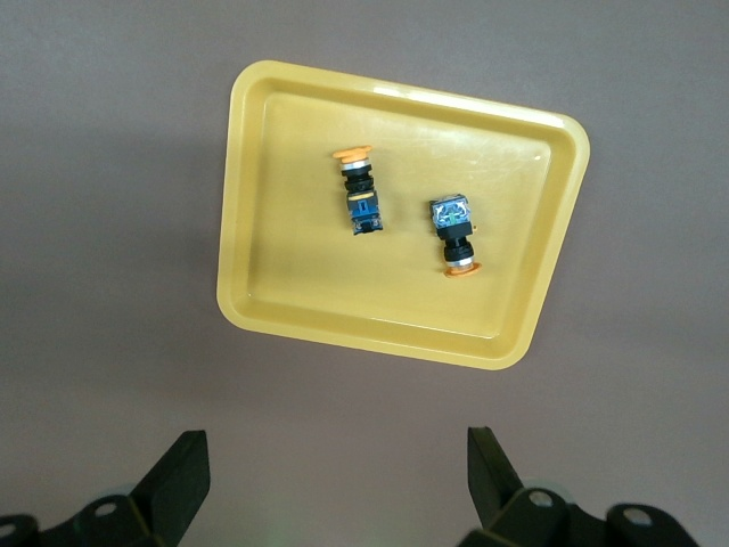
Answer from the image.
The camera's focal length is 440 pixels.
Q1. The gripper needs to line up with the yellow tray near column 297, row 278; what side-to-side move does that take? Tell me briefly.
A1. Probably 6.1 cm to the left.

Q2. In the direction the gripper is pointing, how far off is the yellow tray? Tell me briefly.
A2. 31.9 cm more.

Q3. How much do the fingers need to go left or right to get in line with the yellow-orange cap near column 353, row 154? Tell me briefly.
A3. Close to 0.1 cm to the right.

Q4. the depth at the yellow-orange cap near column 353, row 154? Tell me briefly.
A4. About 39.8 cm.

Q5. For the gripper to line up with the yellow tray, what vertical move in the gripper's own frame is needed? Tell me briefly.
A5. 1.9 cm up.

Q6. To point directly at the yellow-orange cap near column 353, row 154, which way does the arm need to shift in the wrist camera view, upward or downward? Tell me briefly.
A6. Up, as the camera sees it.

